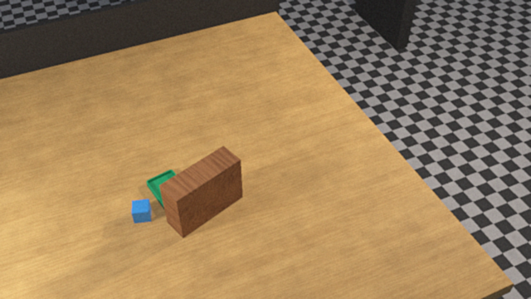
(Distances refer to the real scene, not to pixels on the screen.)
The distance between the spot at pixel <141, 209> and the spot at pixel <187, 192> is 13.0 cm.
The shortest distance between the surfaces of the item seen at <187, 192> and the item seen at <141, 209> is 3.2 cm.
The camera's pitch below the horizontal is 45 degrees.
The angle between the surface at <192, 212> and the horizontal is 90 degrees.
